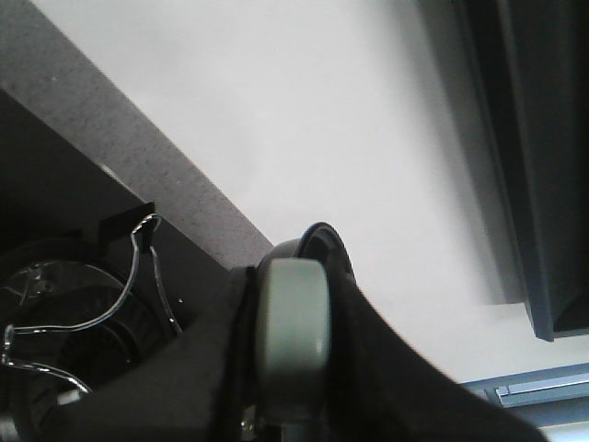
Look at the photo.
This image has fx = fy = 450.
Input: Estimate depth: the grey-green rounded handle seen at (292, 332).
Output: approx. 94 mm
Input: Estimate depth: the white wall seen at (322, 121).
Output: approx. 464 mm
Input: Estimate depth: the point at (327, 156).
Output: approx. 505 mm
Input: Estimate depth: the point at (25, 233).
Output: approx. 297 mm
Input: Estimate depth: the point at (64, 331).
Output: approx. 259 mm
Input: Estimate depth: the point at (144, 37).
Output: approx. 392 mm
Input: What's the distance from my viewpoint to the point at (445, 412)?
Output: approx. 62 mm
